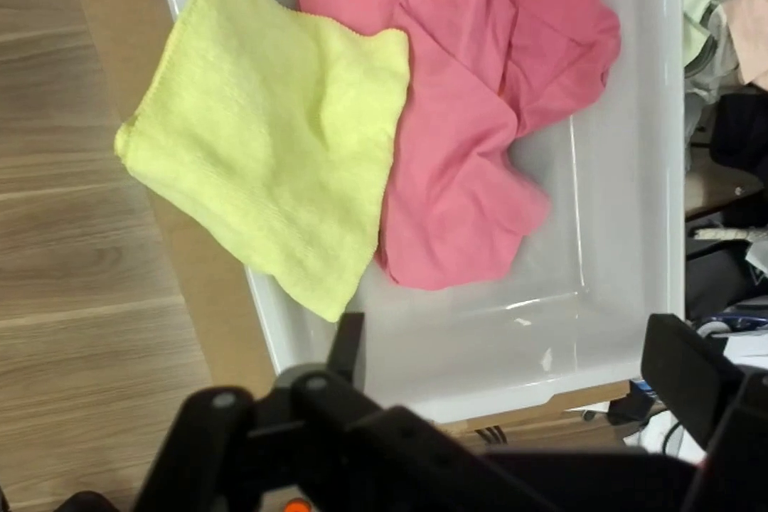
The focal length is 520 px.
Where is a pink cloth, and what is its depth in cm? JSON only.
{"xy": [515, 57], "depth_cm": 36.9}
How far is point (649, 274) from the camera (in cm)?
34.8
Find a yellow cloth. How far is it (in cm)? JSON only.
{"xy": [255, 136], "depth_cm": 27.6}
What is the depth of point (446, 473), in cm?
8.2
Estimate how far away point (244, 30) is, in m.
0.280
